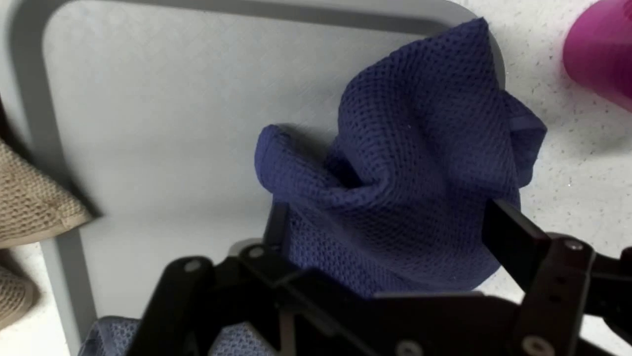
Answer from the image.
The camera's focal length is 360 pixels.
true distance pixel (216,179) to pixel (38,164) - 11 centimetres
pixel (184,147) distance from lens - 25 centimetres
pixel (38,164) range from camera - 24 centimetres
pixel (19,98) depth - 22 centimetres
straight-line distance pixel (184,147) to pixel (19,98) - 10 centimetres
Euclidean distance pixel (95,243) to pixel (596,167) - 38 centimetres
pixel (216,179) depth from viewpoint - 26 centimetres
